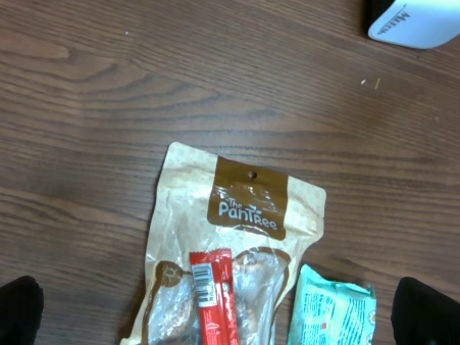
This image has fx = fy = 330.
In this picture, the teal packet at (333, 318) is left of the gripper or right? right
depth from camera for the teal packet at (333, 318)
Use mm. 85
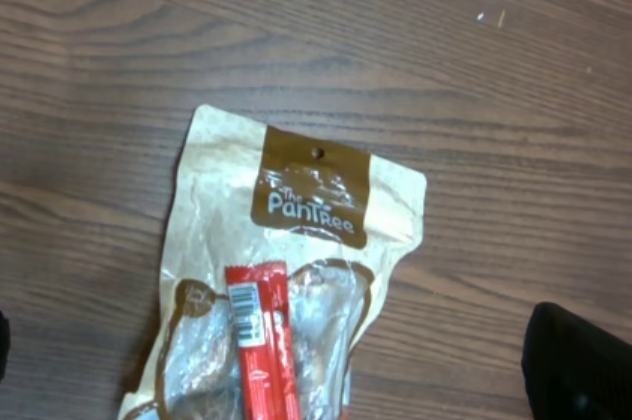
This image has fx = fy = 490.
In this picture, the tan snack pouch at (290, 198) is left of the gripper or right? right
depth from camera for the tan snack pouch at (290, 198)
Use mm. 277
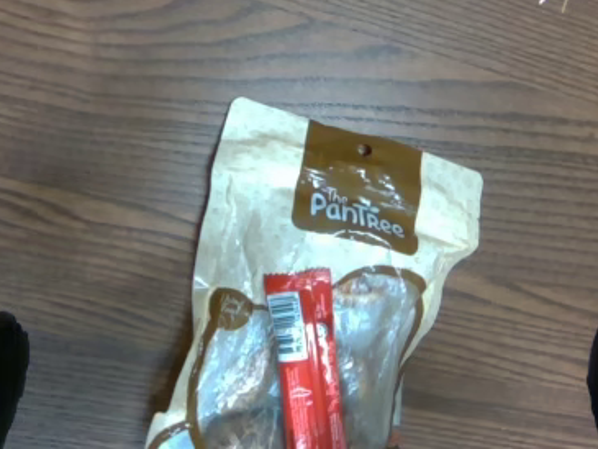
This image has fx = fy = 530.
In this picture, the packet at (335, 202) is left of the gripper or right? right
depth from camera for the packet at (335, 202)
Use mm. 281
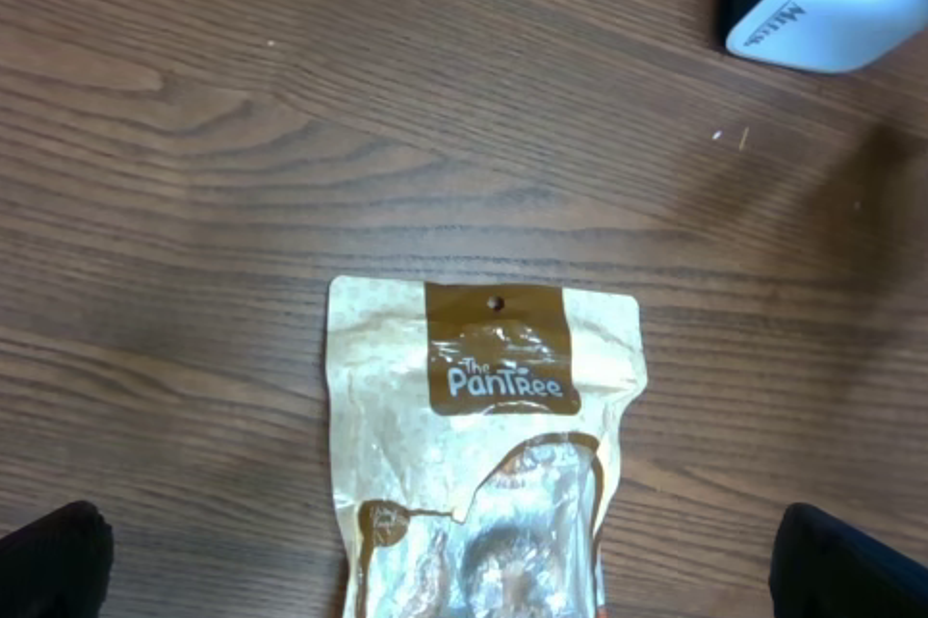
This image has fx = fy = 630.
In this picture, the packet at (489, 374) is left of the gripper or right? right
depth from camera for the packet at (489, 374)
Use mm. 291
